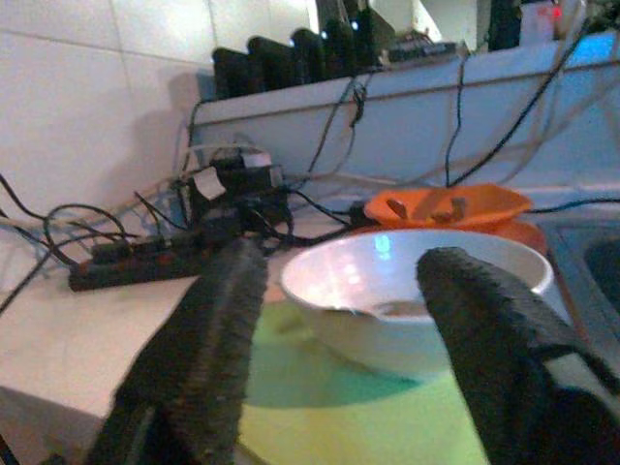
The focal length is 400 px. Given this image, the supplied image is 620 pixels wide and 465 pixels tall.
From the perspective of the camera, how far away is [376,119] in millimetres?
642

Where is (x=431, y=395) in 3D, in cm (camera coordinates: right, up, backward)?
(6.8, -9.4, -22.6)

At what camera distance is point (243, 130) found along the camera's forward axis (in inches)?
30.08

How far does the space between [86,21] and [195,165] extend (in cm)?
29.4

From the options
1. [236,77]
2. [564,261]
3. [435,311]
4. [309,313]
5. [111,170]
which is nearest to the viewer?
[435,311]

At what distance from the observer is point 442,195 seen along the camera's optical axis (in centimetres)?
52.5

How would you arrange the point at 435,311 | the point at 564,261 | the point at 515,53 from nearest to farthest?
the point at 435,311, the point at 564,261, the point at 515,53

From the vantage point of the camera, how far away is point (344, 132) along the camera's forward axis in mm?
672

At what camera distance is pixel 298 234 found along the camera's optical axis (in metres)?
0.596

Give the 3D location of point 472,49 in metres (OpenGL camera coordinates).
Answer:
(0.248, 0.289, -0.608)

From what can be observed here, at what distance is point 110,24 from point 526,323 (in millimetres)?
792

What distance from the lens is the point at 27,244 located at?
1.771 ft

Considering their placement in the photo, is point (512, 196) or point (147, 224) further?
point (147, 224)

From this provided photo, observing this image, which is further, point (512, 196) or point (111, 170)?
point (111, 170)

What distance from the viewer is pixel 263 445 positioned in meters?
0.202

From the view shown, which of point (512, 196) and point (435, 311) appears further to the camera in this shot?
point (512, 196)

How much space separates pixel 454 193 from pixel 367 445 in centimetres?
39.5

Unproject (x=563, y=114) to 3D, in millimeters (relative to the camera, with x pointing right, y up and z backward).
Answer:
(343, 165, -534)

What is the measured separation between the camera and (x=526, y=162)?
568 mm

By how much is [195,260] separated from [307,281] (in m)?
0.249

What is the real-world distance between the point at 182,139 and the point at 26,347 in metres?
0.520

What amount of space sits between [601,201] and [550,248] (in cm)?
17.6

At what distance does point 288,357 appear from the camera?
27.5 cm
